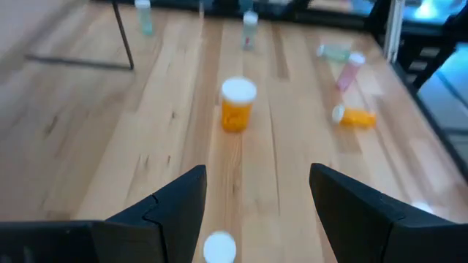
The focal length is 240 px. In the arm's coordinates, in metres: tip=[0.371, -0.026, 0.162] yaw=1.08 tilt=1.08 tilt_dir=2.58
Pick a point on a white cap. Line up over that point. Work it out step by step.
White cap: pixel (220, 243)
Where the gripper would land: (232, 246)
Offset right in the picture: about -0.010 m
Offset up in the picture: about 0.002 m
Picture right, in the arm's axes = (cos(yaw), sin(yaw)) = (cos(1.08), sin(1.08)) = (0.471, 0.882)
Picture up, in the arm's axes = (-sin(yaw), cos(yaw)) = (-0.882, 0.471)
Move = offset right * picture right + offset up * picture up = -0.010 * (0.471, 0.882) + 0.002 * (-0.882, 0.471) = (-0.006, -0.008) m
New position = tip + move = (0.371, -0.026) + (-0.006, -0.008) = (0.365, -0.034) m
Distance to move = sqrt((-0.006)^2 + (-0.008)^2) = 0.010 m
Lined up before the move (within 0.02 m)? 0.010 < 0.02, so yes
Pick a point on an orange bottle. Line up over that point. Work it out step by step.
Orange bottle: pixel (238, 88)
Where the gripper would land: (232, 246)
Offset right in the picture: about 0.003 m
Offset up in the picture: about 0.184 m
Picture right, in the arm's axes = (cos(yaw), sin(yaw)) = (cos(1.08), sin(1.08)) = (0.471, 0.882)
Picture up, in the arm's axes = (-sin(yaw), cos(yaw)) = (-0.882, 0.471)
Move = offset right * picture right + offset up * picture up = 0.003 * (0.471, 0.882) + 0.184 * (-0.882, 0.471) = (-0.161, 0.089) m
New position = tip + move = (0.371, -0.026) + (-0.161, 0.089) = (0.210, 0.063) m
Distance to move = sqrt((-0.161)^2 + 0.089^2) = 0.184 m
Lined up before the move (within 0.02 m)? 0.184 >= 0.02, so no
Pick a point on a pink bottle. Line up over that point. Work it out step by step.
Pink bottle: pixel (356, 61)
Where the gripper would land: (232, 246)
Offset right in the picture: about 0.202 m
Offset up in the picture: about 0.290 m
Picture right, in the arm's axes = (cos(yaw), sin(yaw)) = (cos(1.08), sin(1.08)) = (0.471, 0.882)
Picture up, in the arm's axes = (-sin(yaw), cos(yaw)) = (-0.882, 0.471)
Move = offset right * picture right + offset up * picture up = 0.202 * (0.471, 0.882) + 0.290 * (-0.882, 0.471) = (-0.161, 0.315) m
New position = tip + move = (0.371, -0.026) + (-0.161, 0.315) = (0.210, 0.289) m
Distance to move = sqrt((-0.161)^2 + 0.315^2) = 0.354 m
Lined up before the move (within 0.02 m)? 0.354 >= 0.02, so no
